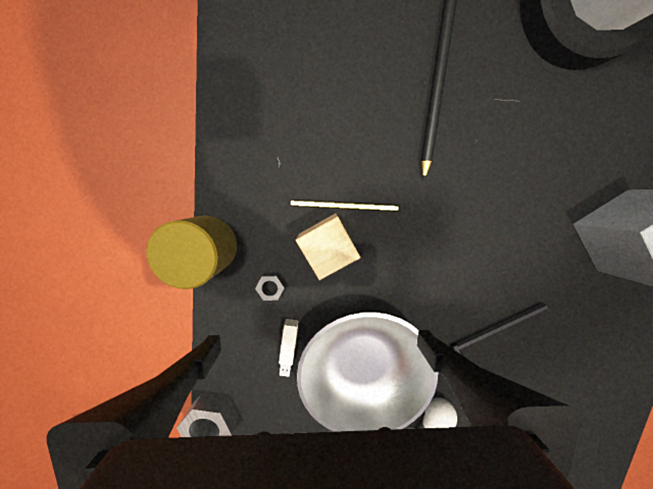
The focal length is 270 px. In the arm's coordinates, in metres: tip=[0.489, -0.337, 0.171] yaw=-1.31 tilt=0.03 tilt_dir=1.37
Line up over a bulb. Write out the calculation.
Bulb: at (439, 415)
Going straight down, the gripper lands at: (321, 292)
Offset right in the picture ≈ 0.093 m
Offset up in the picture ≈ -0.097 m
Picture right, in the arm's axes = (cos(yaw), sin(yaw)) = (cos(-1.31), sin(-1.31)) = (0.258, -0.966)
Picture up, in the arm's axes = (-sin(yaw), cos(yaw)) = (0.966, 0.258)
Move = offset right × picture right + offset up × picture up = 0.093 × (0.258, -0.966) + (-0.097) × (0.966, 0.258) = (-0.070, -0.115) m
Target = tip + move = (0.489, -0.337) + (-0.070, -0.115) = (0.419, -0.452) m
Length of the move = √((-0.070)² + (-0.115)²) = 0.135 m
Lined up to begin with (within 0.02 m)? 0.135 ≥ 0.02, so no
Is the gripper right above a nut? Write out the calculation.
Nut: at (266, 292)
Going straight down, the gripper lands at: (321, 292)
Offset right in the picture ≈ -0.044 m
Offset up in the picture ≈ 0.002 m
Picture right, in the arm's axes = (cos(yaw), sin(yaw)) = (cos(-1.31), sin(-1.31)) = (0.258, -0.966)
Picture up, in the arm's axes = (-sin(yaw), cos(yaw)) = (0.966, 0.258)
Move = offset right × picture right + offset up × picture up = -0.044 × (0.258, -0.966) + 0.002 × (0.966, 0.258) = (-0.009, 0.043) m
Target = tip + move = (0.489, -0.337) + (-0.009, 0.043) = (0.480, -0.294) m
Length of the move = √((-0.009)² + 0.043²) = 0.044 m
Lined up (within 0.02 m)? 0.044 ≥ 0.02, so no
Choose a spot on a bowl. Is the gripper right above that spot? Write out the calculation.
Bowl: at (365, 374)
Going straight down, the gripper lands at: (321, 292)
Offset right in the picture ≈ 0.037 m
Offset up in the picture ≈ -0.072 m
Picture right, in the arm's axes = (cos(yaw), sin(yaw)) = (cos(-1.31), sin(-1.31)) = (0.258, -0.966)
Picture up, in the arm's axes = (-sin(yaw), cos(yaw)) = (0.966, 0.258)
Move = offset right × picture right + offset up × picture up = 0.037 × (0.258, -0.966) + (-0.072) × (0.966, 0.258) = (-0.060, -0.054) m
Target = tip + move = (0.489, -0.337) + (-0.060, -0.054) = (0.429, -0.391) m
Length of the move = √((-0.060)² + (-0.054)²) = 0.081 m
Lined up (within 0.02 m)? 0.081 ≥ 0.02, so no
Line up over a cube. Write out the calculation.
Cube: at (327, 247)
Going straight down, the gripper lands at: (321, 292)
Offset right in the picture ≈ 0.003 m
Offset up in the picture ≈ 0.044 m
Picture right, in the arm's axes = (cos(yaw), sin(yaw)) = (cos(-1.31), sin(-1.31)) = (0.258, -0.966)
Picture up, in the arm's axes = (-sin(yaw), cos(yaw)) = (0.966, 0.258)
Move = offset right × picture right + offset up × picture up = 0.003 × (0.258, -0.966) + 0.044 × (0.966, 0.258) = (0.043, 0.008) m
Target = tip + move = (0.489, -0.337) + (0.043, 0.008) = (0.532, -0.329) m
Length of the move = √(0.043² + 0.008²) = 0.044 m
Lined up to begin with (within 0.02 m)? 0.044 ≥ 0.02, so no
